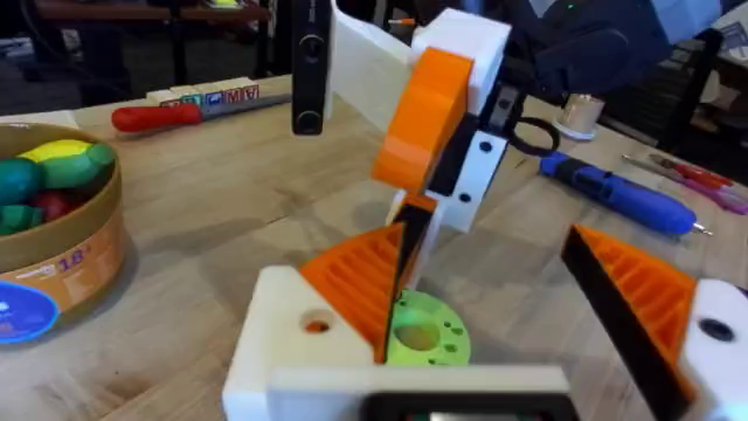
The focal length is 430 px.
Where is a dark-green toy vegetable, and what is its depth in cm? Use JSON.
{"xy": [18, 184], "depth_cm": 27.4}
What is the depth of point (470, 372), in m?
0.089
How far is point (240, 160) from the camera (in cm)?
51.7
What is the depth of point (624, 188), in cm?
57.4
